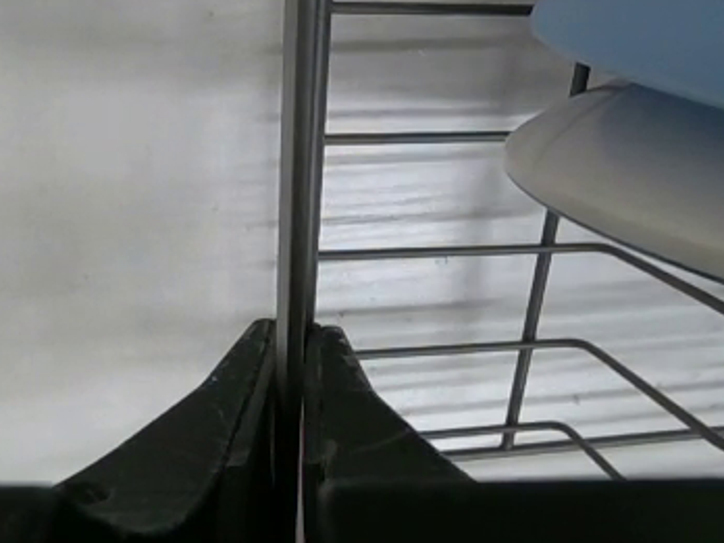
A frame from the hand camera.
1. How far would I have to move to get from pixel (254, 306) to pixel (73, 460) in a straight line? Answer in inches.
3.0 in
2. For this image, determine the depth of pixel (184, 279). Answer in inches.
8.8 in
3. Between pixel (421, 323) and pixel (575, 277), how far is it? Answer in inches.
2.0 in
